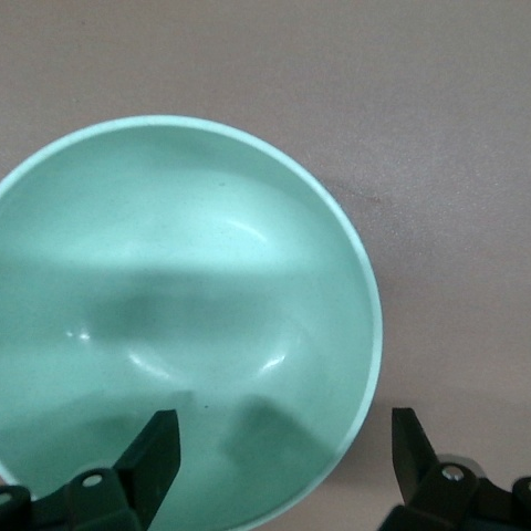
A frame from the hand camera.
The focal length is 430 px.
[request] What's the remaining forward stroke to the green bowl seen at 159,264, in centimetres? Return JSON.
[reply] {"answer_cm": 1.6}
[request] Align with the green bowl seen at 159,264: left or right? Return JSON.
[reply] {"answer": "left"}
